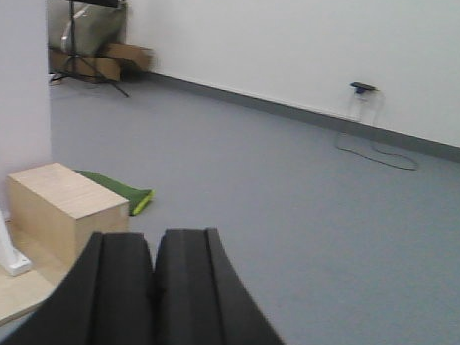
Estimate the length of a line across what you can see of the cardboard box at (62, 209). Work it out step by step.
Actual size ≈ 29.8 cm
Edges: (40, 241), (86, 178)
Apparent size = √((86 - 40)² + (241 - 178)²) = 78 px
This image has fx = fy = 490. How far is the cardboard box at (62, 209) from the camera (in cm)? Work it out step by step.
Distance = focal length × actual size / apparent size = 490 × 29.8 / 78 = 187.2 cm
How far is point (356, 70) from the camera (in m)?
3.676
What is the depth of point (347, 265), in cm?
196.6
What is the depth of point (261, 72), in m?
4.326
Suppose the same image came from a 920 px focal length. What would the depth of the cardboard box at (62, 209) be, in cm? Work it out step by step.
Distance = focal length × actual size / apparent size = 920 × 29.8 / 78 = 351.5 cm
